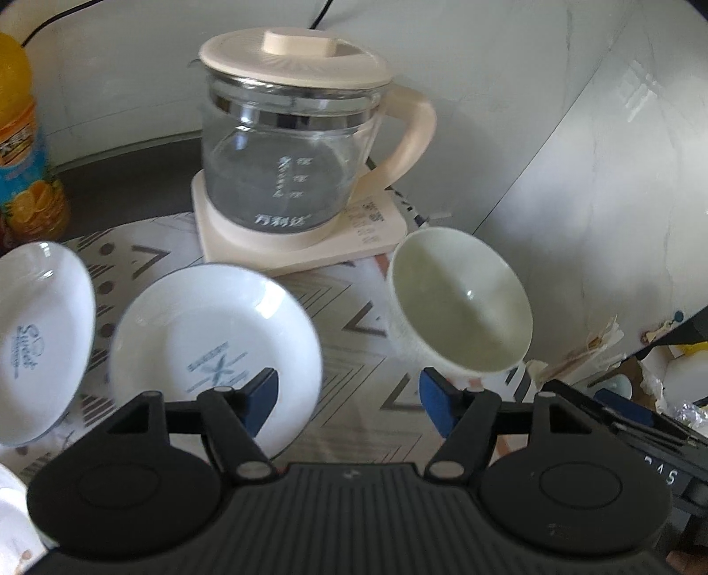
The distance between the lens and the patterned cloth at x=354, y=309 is 336mm.
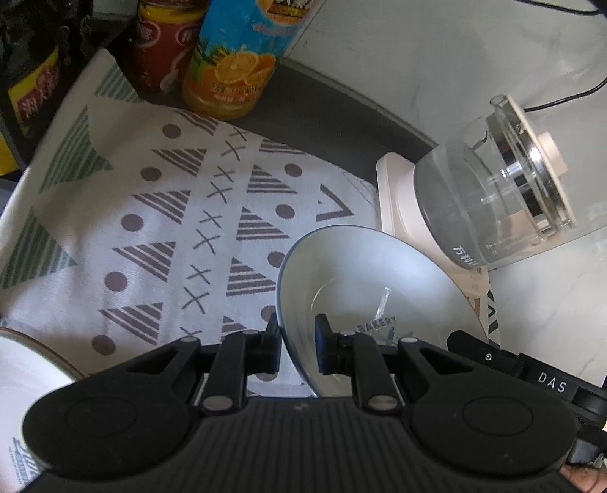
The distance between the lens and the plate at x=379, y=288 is 211mm.
